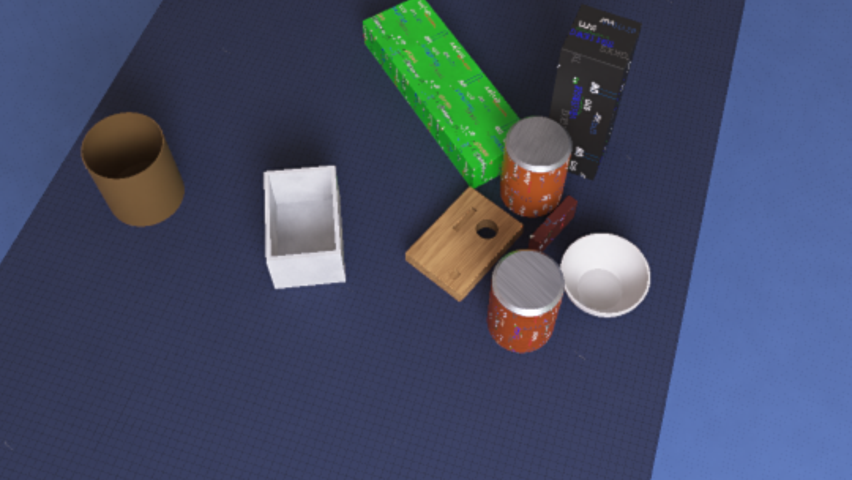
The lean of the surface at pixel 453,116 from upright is 90 degrees.
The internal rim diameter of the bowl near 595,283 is 9cm.
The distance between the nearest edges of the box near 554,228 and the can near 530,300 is 4cm.
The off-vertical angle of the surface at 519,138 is 89 degrees.
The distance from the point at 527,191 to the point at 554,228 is 5cm.
